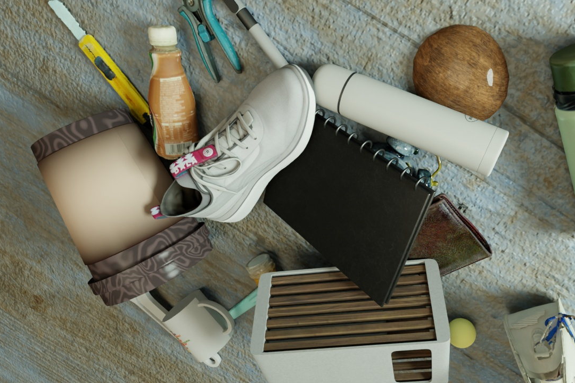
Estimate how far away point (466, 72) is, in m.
0.523
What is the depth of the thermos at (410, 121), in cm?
54.5
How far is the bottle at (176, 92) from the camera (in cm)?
63.0
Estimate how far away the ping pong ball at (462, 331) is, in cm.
67.6
